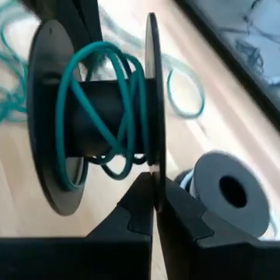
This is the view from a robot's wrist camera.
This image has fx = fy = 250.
Find: distance between gripper tips and the black spool located at 82,128. Use m.
Answer: 0.040
